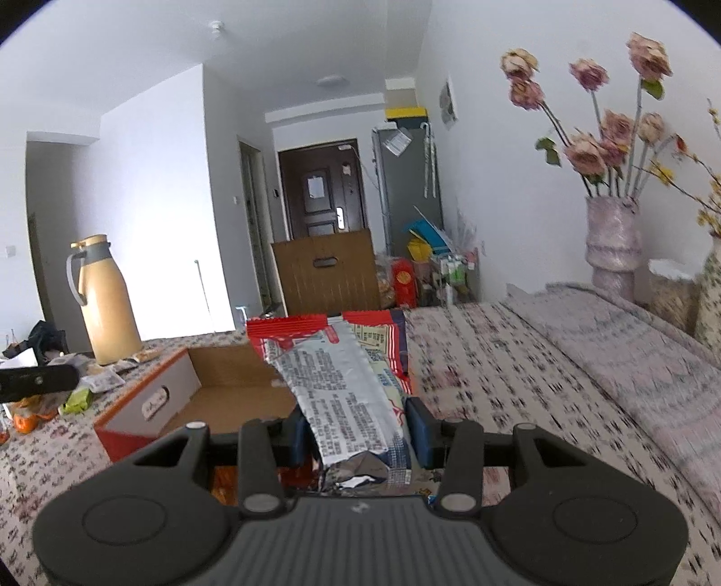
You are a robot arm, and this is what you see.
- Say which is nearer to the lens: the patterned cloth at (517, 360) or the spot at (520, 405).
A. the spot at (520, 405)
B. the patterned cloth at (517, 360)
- A
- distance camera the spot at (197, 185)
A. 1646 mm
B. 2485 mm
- B
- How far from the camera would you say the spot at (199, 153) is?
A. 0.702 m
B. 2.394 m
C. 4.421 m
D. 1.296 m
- B
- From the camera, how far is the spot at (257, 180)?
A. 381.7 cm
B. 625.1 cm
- A
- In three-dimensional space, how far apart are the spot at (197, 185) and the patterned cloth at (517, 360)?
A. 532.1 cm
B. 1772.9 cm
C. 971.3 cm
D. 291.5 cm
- D
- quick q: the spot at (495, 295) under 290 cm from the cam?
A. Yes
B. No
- A
